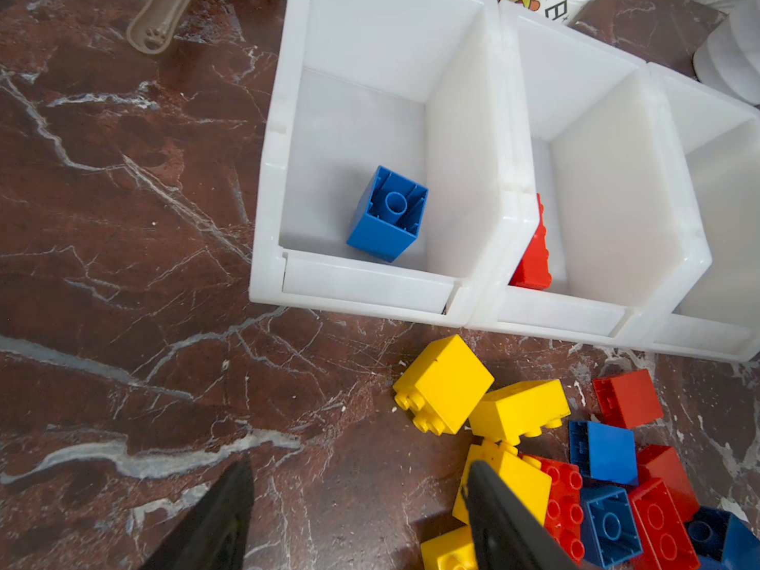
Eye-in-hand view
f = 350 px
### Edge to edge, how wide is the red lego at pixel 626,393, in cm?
Maybe 4.0 centimeters.

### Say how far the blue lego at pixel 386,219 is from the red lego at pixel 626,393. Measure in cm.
About 20.5 centimeters, straight-line.

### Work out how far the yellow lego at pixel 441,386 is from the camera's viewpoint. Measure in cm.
It's roughly 18.4 centimeters from the lens.

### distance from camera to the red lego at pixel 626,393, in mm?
That's 241 millimeters.

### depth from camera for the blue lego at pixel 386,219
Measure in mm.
I'd estimate 195 millimeters.

